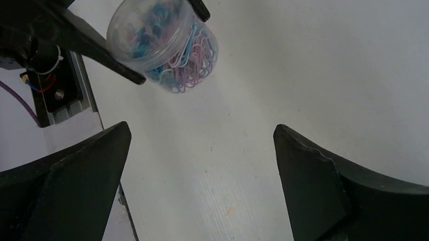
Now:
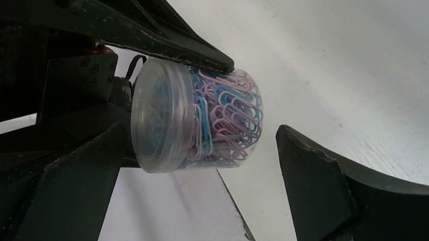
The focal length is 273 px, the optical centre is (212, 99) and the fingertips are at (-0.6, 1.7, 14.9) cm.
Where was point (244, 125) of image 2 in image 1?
[205, 60]
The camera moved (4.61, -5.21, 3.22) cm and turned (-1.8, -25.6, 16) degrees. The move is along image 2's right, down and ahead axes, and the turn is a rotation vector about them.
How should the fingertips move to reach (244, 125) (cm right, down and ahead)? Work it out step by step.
Same point in image 1: (205, 60)
Lens distortion: small
With the camera's turn undone = (205, 60) rotated by (1.8, 25.6, -16) degrees = (319, 33)
Shift in y = 33 - 125 = -92 px
Pixels from centre = 33 - 99 = -66 px
Depth = (focal length * move down - pixels from centre * move ahead) / shift = (273 * (-5.21) - (-66) * 3.22) / (-92) = (-1422.33 - (-212.52)) / (-92) = -1209.81 / (-92) = 13.2 cm
Right of the camera = (x - centre x) * depth / focal length = (244 - 212) * 13.2 / 273 = 1.5 cm
Down from the camera = (y - centre y) * depth / focal length = (125 - 99) * 13.2 / 273 = 1.3 cm
Offset = (right, down, depth) - fingertips = (1.5, 1.3, 13.2) - (-0.6, 1.7, 14.9) = (2.1, -0.4, -1.7) cm
Would closing now pinch that exact spot? maybe
